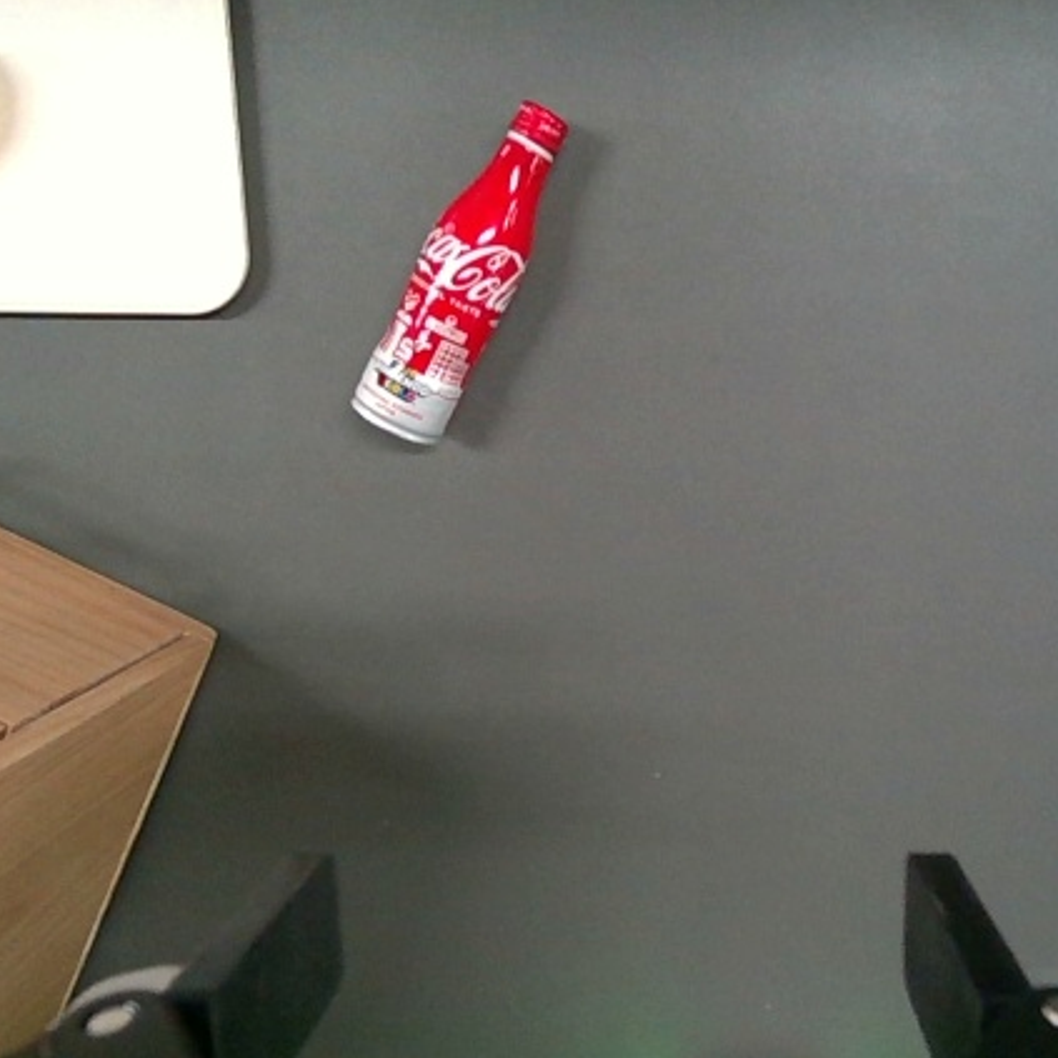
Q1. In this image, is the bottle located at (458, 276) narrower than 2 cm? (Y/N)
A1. N

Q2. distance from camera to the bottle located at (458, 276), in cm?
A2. Around 49 cm

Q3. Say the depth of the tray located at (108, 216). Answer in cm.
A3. Around 54 cm

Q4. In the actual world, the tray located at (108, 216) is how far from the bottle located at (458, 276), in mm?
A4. Around 223 mm

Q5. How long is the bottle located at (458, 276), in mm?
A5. Around 188 mm

